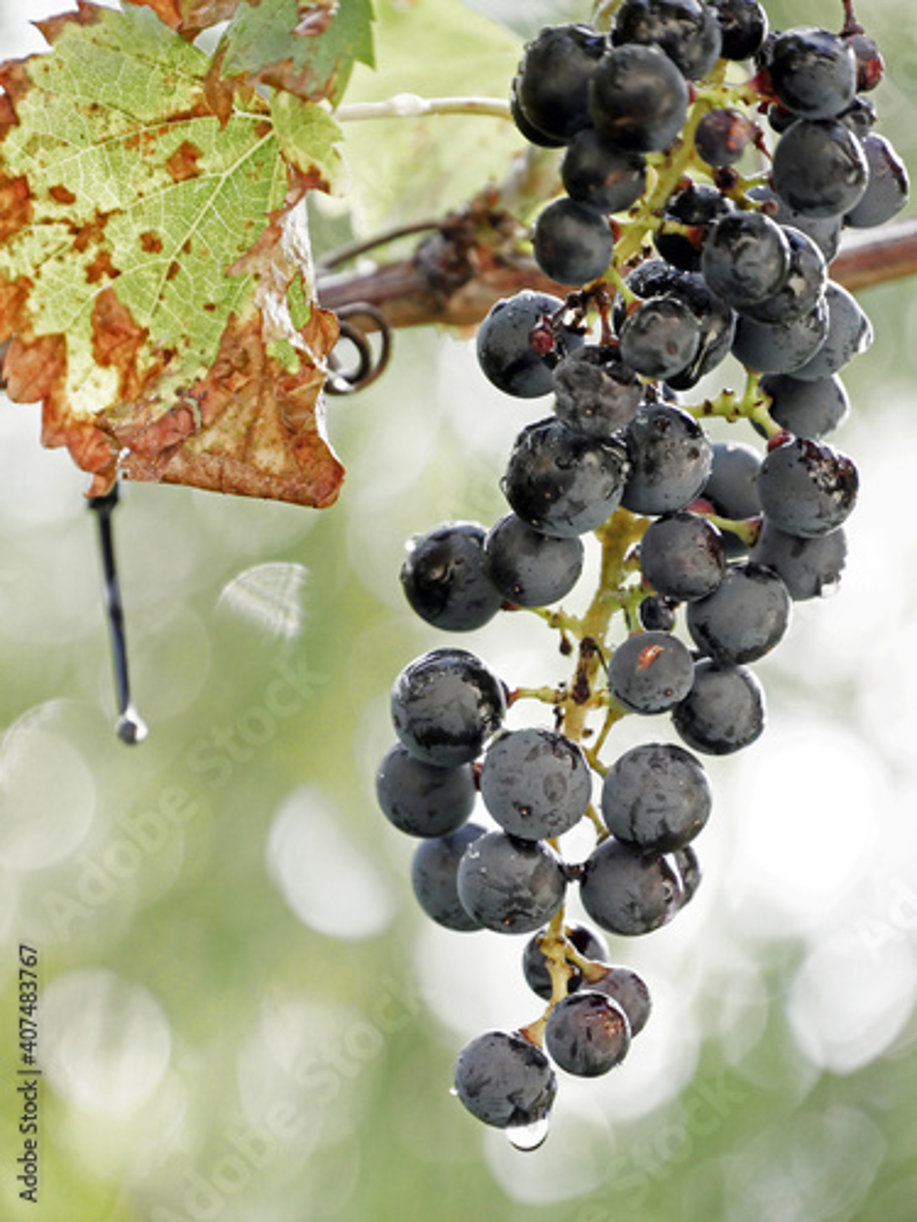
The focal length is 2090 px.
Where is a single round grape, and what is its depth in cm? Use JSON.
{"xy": [563, 480], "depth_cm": 22.8}
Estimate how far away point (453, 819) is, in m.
0.250
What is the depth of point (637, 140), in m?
0.221
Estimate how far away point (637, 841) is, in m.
0.235
